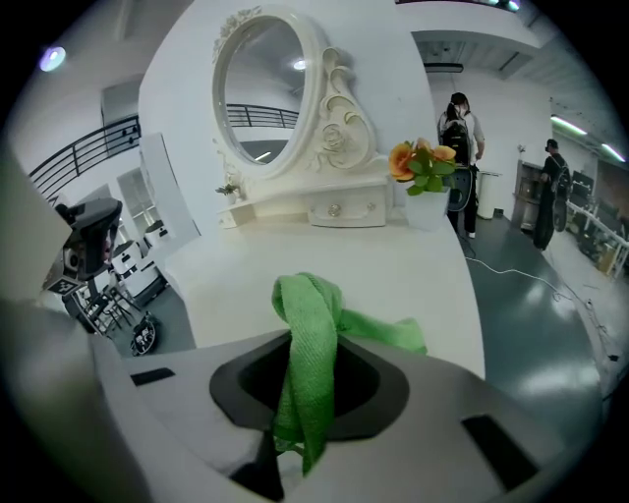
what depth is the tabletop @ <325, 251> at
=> About 9.2in from the camera.
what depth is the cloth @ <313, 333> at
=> About 3.2in from the camera.
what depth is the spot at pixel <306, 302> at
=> About 3.7in from the camera.
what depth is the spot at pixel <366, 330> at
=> About 4.2in from the camera.
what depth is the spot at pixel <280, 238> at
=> About 12.9in from the camera.
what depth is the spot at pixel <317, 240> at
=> About 10.8in from the camera.
